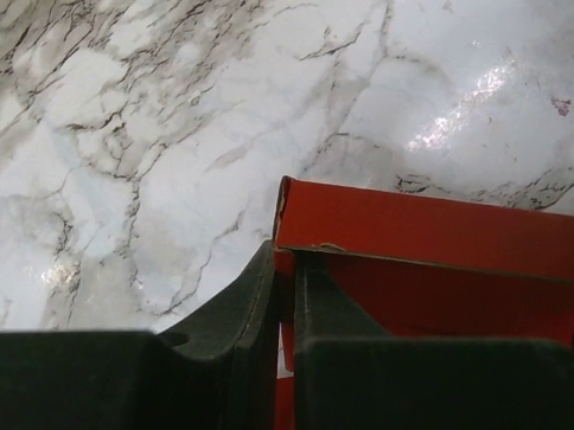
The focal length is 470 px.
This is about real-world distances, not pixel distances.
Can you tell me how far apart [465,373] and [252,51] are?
0.647 feet

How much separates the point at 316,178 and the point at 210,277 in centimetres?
6.0

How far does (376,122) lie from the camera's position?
0.193 metres

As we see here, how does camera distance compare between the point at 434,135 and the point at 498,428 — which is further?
the point at 434,135

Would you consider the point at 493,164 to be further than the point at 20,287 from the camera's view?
No

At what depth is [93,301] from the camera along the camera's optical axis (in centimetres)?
20.3

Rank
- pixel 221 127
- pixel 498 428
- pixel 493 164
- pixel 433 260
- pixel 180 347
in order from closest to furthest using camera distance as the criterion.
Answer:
pixel 498 428 → pixel 180 347 → pixel 433 260 → pixel 493 164 → pixel 221 127

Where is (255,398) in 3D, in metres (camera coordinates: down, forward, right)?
(0.026, 0.066, -0.004)

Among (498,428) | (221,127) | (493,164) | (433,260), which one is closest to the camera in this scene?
(498,428)

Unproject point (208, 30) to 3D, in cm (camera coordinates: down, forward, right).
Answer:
(-8.6, 21.3, -3.6)

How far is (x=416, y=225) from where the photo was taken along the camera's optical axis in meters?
0.111

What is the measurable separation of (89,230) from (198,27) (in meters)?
0.104

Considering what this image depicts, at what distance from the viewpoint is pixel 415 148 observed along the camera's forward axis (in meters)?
0.188

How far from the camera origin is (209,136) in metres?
0.205

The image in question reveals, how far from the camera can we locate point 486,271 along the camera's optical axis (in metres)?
0.104

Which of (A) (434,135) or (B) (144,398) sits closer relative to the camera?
(B) (144,398)

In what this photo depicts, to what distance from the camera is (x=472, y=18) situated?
192 mm

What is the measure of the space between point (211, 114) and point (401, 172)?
0.285 ft

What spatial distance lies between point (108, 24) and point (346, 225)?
17.7cm

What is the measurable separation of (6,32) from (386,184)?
7.92 inches

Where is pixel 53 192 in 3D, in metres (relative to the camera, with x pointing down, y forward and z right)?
(-0.010, 0.214, -0.105)

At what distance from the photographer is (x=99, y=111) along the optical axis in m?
0.216

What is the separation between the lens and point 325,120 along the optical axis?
0.646ft
